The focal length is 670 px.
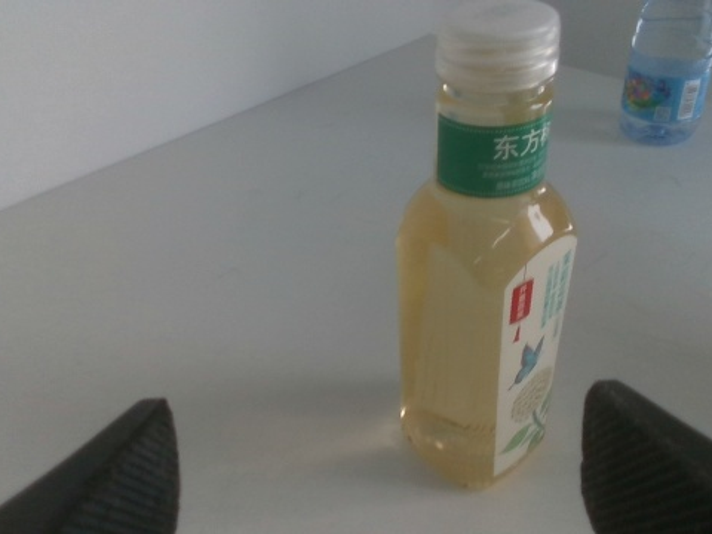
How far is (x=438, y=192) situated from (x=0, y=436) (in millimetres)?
271

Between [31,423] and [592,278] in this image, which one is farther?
[592,278]

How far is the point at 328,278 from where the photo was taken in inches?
17.45

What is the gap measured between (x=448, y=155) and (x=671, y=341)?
224 millimetres

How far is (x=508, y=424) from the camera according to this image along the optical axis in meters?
0.281

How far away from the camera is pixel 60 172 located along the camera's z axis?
22.63 inches

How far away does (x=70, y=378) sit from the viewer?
38.8cm

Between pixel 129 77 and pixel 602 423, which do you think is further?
pixel 129 77

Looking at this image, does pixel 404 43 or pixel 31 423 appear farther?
pixel 404 43

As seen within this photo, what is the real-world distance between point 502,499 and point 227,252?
258 millimetres

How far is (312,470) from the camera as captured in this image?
32.3cm

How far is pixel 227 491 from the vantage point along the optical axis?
0.317m

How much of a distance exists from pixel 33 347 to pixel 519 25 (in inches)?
13.62

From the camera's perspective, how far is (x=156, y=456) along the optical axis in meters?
0.106

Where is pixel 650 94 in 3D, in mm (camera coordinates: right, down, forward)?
(240, -141, 544)

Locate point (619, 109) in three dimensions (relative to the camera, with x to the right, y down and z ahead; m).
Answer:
(0.246, -0.148, 0.624)

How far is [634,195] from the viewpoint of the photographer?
0.502m
